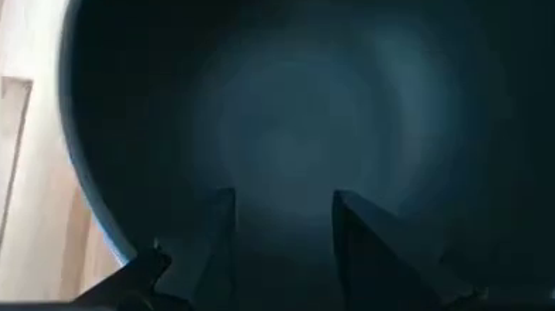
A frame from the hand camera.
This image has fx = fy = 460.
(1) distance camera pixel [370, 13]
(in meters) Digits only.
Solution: 0.176
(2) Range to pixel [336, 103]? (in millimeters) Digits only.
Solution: 183
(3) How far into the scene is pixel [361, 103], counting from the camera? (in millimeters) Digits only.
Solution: 183
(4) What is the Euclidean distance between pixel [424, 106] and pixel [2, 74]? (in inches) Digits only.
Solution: 8.9
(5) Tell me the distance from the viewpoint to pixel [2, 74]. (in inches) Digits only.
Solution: 9.8
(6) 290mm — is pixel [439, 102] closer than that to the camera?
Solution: Yes
